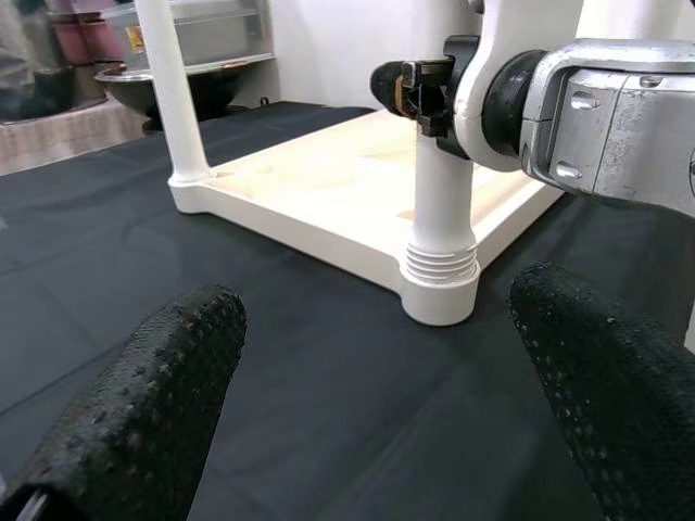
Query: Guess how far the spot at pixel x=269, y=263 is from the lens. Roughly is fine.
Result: 37 centimeters
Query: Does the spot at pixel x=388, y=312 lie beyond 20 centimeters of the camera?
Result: yes
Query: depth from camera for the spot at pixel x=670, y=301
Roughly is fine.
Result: 30 centimeters
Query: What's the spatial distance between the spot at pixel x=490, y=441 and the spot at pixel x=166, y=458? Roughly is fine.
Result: 19 centimeters
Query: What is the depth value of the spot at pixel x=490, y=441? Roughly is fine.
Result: 21 centimeters
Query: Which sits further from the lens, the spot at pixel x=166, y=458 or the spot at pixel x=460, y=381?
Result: the spot at pixel x=460, y=381
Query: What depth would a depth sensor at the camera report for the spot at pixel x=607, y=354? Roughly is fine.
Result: 7 centimeters
